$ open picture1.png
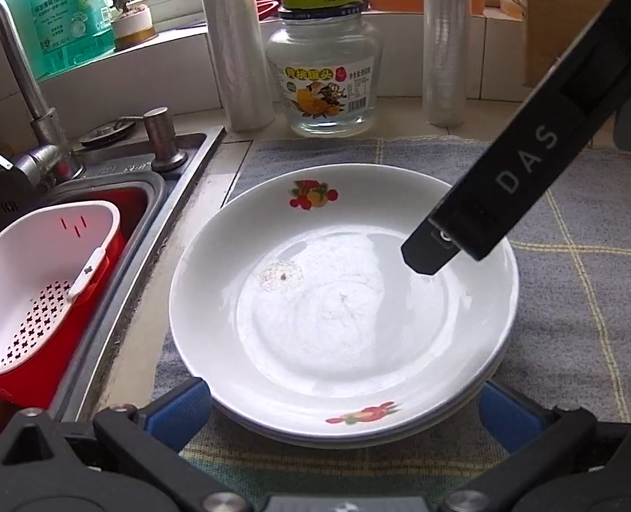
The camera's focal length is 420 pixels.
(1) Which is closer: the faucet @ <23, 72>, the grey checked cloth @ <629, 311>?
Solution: The grey checked cloth.
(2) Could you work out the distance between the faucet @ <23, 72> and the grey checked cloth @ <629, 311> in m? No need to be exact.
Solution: 0.62 metres.
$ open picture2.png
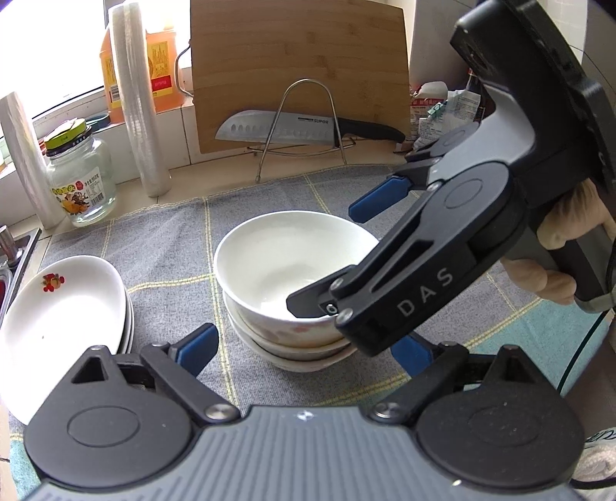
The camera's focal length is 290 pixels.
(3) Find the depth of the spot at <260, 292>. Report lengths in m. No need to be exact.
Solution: 0.21 metres.
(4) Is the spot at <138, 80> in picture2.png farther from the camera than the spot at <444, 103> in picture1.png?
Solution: Nope.
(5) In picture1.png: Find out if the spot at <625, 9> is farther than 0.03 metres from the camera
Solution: Yep.
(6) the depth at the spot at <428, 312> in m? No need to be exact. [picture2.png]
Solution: 0.08 metres.
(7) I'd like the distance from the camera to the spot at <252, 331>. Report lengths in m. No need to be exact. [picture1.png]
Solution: 0.22 metres.
